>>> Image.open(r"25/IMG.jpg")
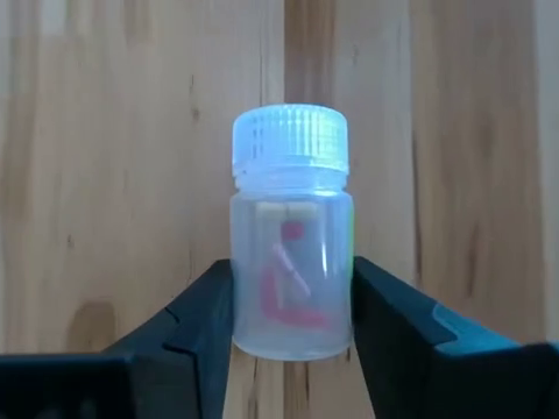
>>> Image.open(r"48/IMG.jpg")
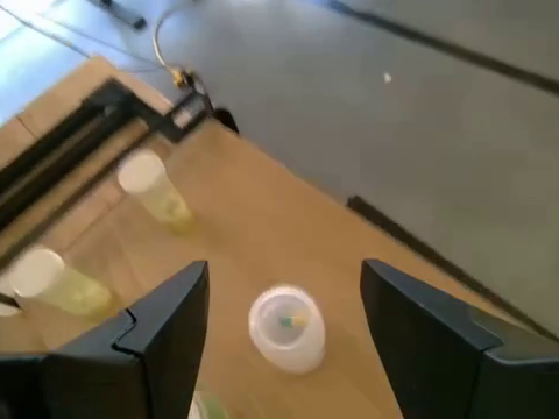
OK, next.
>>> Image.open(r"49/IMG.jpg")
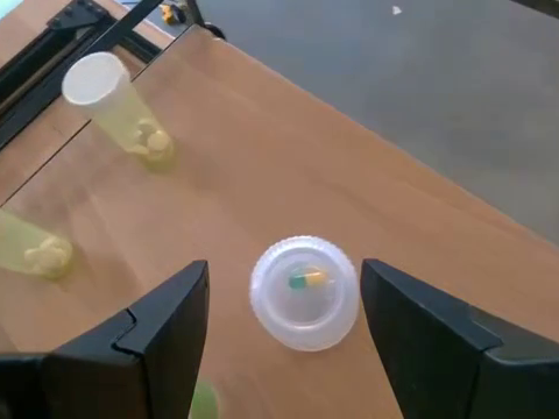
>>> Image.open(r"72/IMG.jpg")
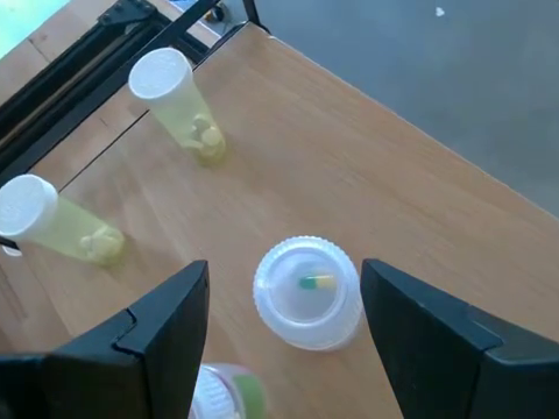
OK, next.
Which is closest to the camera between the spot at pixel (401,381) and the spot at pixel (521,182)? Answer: the spot at pixel (401,381)
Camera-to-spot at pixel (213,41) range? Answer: 42.1 cm
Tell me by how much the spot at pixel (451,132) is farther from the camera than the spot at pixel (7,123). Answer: 85.0 cm
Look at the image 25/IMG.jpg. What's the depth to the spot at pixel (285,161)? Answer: 9.2 cm
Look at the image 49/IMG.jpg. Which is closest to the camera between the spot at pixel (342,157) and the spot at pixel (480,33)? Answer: the spot at pixel (342,157)
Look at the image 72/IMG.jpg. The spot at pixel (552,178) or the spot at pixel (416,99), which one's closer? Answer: the spot at pixel (552,178)
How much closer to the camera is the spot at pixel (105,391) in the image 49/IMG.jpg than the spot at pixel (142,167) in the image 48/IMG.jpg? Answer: 16.9 cm
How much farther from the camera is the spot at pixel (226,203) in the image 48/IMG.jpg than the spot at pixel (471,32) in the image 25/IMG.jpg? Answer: 13.1 cm
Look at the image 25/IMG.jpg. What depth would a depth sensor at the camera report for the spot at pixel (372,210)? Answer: 13.1 cm
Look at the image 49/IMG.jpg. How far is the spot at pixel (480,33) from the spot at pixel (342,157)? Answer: 154.6 cm
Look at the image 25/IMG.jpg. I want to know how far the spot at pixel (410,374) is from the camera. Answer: 6.8 cm
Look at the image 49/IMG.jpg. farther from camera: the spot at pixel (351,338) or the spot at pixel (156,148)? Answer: the spot at pixel (156,148)
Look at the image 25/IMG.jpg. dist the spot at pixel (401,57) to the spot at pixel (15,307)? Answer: 15.9 cm
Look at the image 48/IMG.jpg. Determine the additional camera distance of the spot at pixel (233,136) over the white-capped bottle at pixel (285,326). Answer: 7.5 cm
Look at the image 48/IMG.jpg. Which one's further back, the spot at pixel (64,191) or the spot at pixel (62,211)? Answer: the spot at pixel (64,191)
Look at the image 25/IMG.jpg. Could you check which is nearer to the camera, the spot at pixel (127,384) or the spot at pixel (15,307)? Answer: the spot at pixel (127,384)
